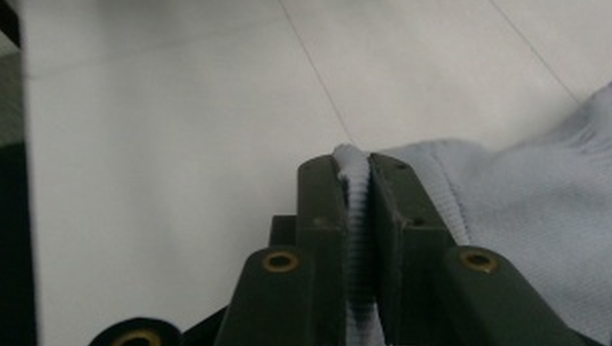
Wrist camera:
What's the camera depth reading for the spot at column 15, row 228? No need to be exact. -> About 22 centimetres from the camera.
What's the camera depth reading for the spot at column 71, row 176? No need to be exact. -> About 15 centimetres from the camera.
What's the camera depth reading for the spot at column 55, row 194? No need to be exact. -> About 15 centimetres from the camera.
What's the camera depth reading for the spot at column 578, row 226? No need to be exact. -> About 12 centimetres from the camera.
